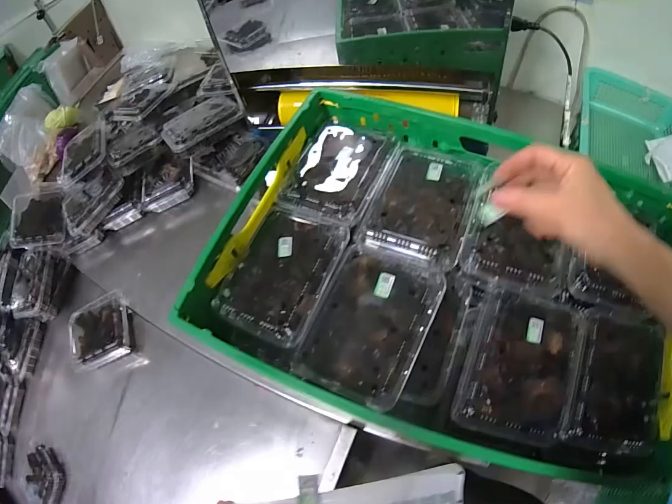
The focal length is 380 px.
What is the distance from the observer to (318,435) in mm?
533

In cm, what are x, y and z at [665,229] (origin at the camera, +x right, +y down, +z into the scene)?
(48.2, -3.2, 40.1)

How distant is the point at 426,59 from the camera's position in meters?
0.648

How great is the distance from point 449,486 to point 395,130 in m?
0.482

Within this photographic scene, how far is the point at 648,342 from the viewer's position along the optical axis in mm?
333

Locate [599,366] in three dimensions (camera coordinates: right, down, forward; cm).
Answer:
(29.5, 13.7, 34.2)

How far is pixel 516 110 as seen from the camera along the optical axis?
845 millimetres

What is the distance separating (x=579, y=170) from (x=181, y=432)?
68.0cm

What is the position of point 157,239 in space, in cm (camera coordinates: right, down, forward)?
(-40.4, -2.5, 78.0)

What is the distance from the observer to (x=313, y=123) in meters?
0.579

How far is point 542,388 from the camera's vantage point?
34.7cm

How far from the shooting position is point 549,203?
0.245 m

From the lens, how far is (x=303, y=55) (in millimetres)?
977

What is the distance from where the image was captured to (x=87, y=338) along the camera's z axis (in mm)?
645
